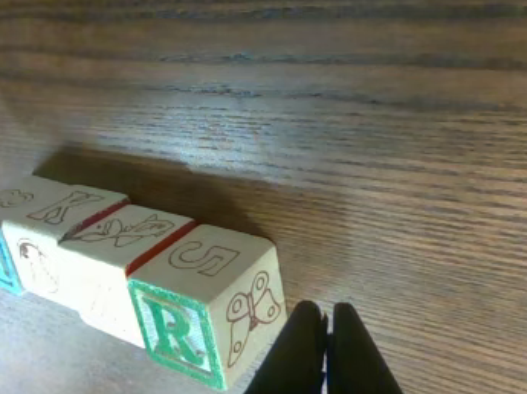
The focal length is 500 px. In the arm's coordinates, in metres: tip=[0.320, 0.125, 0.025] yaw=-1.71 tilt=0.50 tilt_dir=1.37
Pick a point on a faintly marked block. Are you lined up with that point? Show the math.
Faintly marked block: at (206, 290)
Spot straight below the gripper: (391, 236)
Error right in the picture ≈ -0.039 m
Error up in the picture ≈ -0.013 m
Picture right, in the arm's axes = (cos(yaw), sin(yaw)) = (cos(-1.71), sin(-1.71)) = (-0.139, -0.990)
Picture up, in the arm's axes = (-sin(yaw), cos(yaw)) = (0.990, -0.139)
Move = error right × picture right + error up × picture up = -0.039 × (-0.139, -0.990) + (-0.013) × (0.990, -0.139) = (-0.007, 0.040) m
Target = tip + move = (0.320, 0.125) + (-0.007, 0.040) = (0.313, 0.165) m
Length of the move = √((-0.007)² + 0.040²) = 0.041 m
Lined up (within 0.02 m)? 0.041 ≥ 0.02, so no
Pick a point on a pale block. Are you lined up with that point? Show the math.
Pale block: at (84, 205)
Spot straight below the gripper: (391, 236)
Error right in the picture ≈ -0.105 m
Error up in the picture ≈ -0.015 m, ignoring height (the point only appears above the landing spot because of the viewpoint)
Picture right, in the arm's axes = (cos(yaw), sin(yaw)) = (cos(-1.71), sin(-1.71)) = (-0.139, -0.990)
Picture up, in the arm's axes = (-sin(yaw), cos(yaw)) = (0.990, -0.139)
Move = error right × picture right + error up × picture up = -0.105 × (-0.139, -0.990) + (-0.015) × (0.990, -0.139) = (0.000, 0.106) m
Target = tip + move = (0.320, 0.125) + (0.000, 0.106) = (0.320, 0.231) m
Length of the move = √(0.000² + 0.106²) = 0.106 m
Lined up (within 0.02 m)? 0.106 ≥ 0.02, so no
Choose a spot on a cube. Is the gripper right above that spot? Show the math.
Cube: at (32, 191)
Spot straight below the gripper: (391, 236)
Error right in the picture ≈ -0.136 m
Error up in the picture ≈ -0.018 m, ignoring height (the point only appears above the landing spot because of the viewpoint)
Picture right, in the arm's axes = (cos(yaw), sin(yaw)) = (cos(-1.71), sin(-1.71)) = (-0.139, -0.990)
Picture up, in the arm's axes = (-sin(yaw), cos(yaw)) = (0.990, -0.139)
Move = error right × picture right + error up × picture up = -0.136 × (-0.139, -0.990) + (-0.018) × (0.990, -0.139) = (0.001, 0.137) m
Target = tip + move = (0.320, 0.125) + (0.001, 0.137) = (0.321, 0.262) m
Length of the move = √(0.001² + 0.137²) = 0.137 m
Lined up (within 0.02 m)? 0.137 ≥ 0.02, so no
